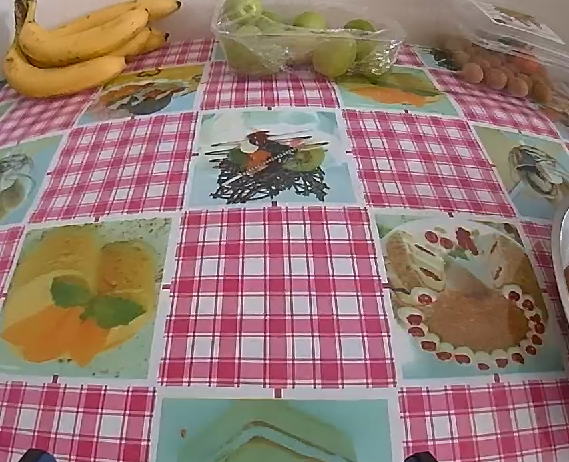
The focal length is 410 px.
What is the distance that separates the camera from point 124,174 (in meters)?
0.31

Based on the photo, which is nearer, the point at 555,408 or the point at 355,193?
the point at 555,408

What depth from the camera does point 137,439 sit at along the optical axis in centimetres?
17.2

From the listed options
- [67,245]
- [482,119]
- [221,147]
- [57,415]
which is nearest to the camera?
[57,415]

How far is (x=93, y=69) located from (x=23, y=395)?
360 millimetres

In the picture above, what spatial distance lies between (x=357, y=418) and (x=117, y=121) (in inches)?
12.84

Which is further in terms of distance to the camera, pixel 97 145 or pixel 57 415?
pixel 97 145

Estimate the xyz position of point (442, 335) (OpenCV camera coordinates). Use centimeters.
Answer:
(9.2, 5.4, 21.7)

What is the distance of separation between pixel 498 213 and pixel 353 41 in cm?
20.7

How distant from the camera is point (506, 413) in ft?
0.61

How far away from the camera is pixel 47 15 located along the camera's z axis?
42.7cm

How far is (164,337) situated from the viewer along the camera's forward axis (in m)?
0.21

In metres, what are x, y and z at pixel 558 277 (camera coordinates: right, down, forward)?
(0.166, 0.016, 0.207)

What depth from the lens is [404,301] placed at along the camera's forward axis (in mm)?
232

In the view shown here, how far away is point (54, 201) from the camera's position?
28.9cm

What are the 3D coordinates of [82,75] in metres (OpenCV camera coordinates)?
(-0.214, -0.188, 0.402)

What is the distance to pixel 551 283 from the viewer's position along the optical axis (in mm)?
247

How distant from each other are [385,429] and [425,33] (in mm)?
503

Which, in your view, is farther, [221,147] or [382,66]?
[382,66]

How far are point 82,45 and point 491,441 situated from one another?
0.51 metres

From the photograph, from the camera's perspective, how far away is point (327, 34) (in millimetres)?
365

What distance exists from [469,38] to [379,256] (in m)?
0.30

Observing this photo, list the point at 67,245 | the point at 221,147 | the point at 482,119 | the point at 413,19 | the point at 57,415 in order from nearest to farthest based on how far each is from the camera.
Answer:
the point at 57,415 < the point at 67,245 < the point at 221,147 < the point at 482,119 < the point at 413,19
